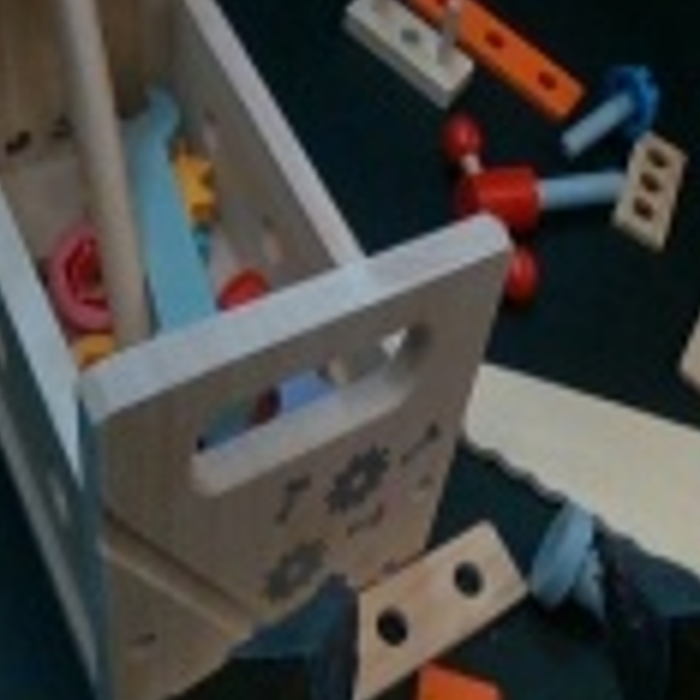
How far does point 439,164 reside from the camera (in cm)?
41.8

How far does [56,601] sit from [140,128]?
0.429ft

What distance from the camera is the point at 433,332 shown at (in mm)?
233

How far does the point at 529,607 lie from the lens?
0.306 m

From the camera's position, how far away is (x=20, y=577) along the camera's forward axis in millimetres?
286

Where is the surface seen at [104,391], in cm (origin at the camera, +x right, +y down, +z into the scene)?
(-4.6, 0.6, 18.7)

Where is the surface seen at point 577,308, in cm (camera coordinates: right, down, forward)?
(9.6, -1.3, 38.9)

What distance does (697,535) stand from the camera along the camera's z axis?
33.5 cm

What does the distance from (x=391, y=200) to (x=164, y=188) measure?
10.7 cm

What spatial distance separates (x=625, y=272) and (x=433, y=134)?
0.097 meters

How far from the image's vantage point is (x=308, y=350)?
20.7 cm

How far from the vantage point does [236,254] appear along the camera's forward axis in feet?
1.096

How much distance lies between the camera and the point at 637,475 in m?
0.344

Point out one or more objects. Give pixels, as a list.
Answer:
- wooden toolbox (212, 254)

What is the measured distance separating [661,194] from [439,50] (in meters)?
0.114
